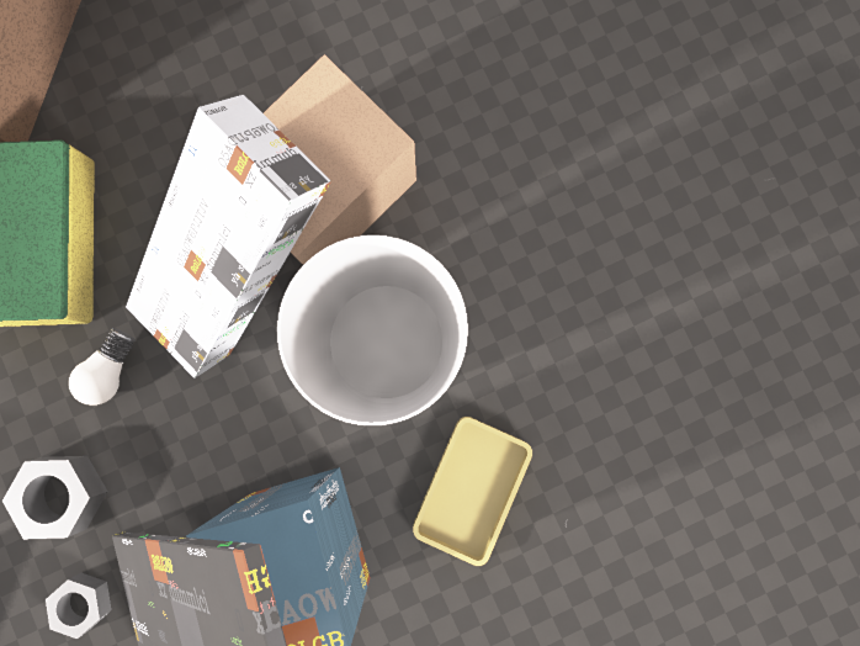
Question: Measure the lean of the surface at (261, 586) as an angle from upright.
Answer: 54°

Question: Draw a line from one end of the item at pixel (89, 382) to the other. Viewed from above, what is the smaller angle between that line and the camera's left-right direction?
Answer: 60°

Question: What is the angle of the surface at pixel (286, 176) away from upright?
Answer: 45°

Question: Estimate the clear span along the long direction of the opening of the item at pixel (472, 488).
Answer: 0.063m

